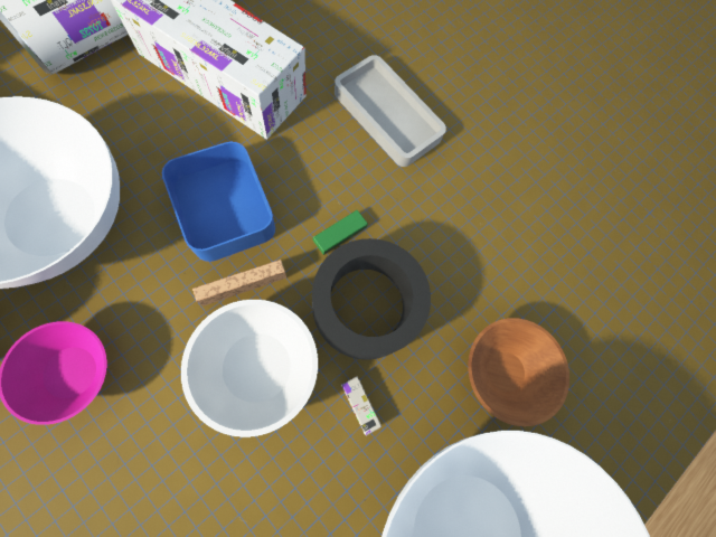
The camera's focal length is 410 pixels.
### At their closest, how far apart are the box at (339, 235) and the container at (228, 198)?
~4.1 centimeters

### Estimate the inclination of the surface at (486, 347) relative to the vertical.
~44 deg

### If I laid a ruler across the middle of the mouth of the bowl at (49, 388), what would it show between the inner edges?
~8.0 centimeters

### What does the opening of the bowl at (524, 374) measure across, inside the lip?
~9.2 centimeters

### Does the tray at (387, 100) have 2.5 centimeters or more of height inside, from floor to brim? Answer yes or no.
No

